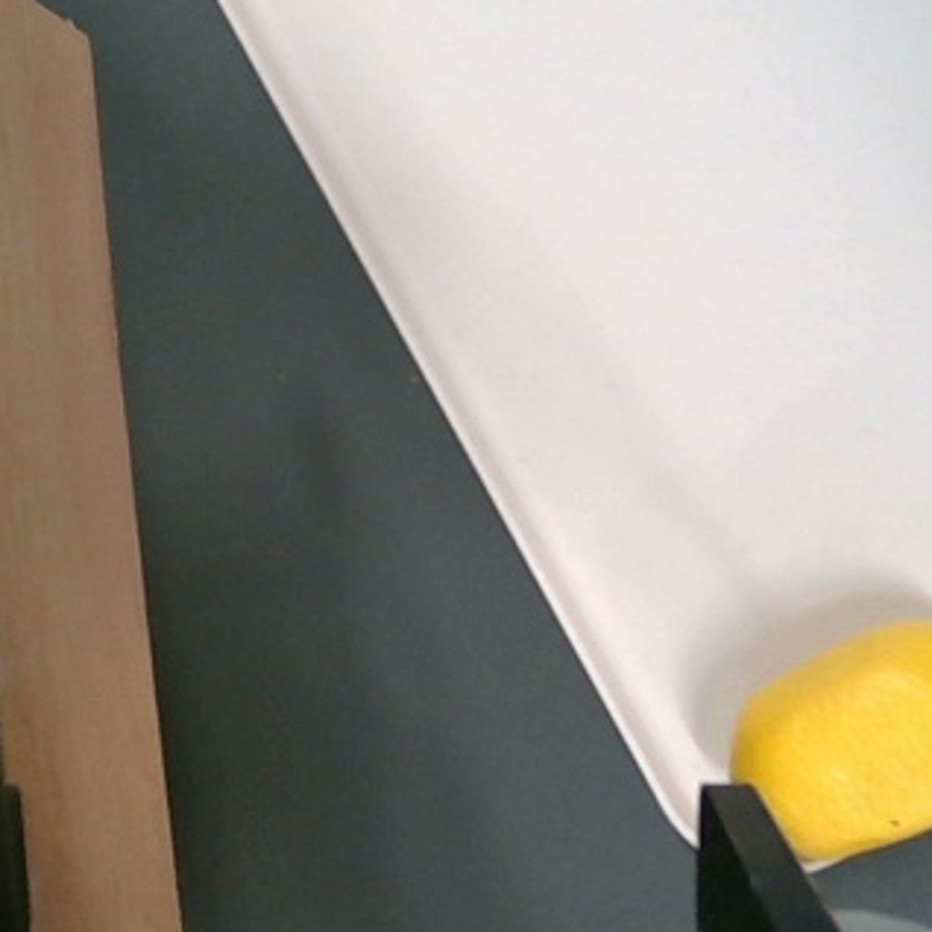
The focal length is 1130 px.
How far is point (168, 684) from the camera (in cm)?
40.6
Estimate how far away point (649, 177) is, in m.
0.360
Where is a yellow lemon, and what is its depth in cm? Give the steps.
Position in the image: (883, 737)
Edge pixels: (839, 645), (930, 828)
Apparent span = sqrt((930 - 839)^2 + (828 - 645)^2) = 204 px
Actual span: about 5.2 cm
Distance from the camera = focal length * actual span / apparent span = 1130 * 5.2 / 204 = 28.8 cm
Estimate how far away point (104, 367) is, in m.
0.251
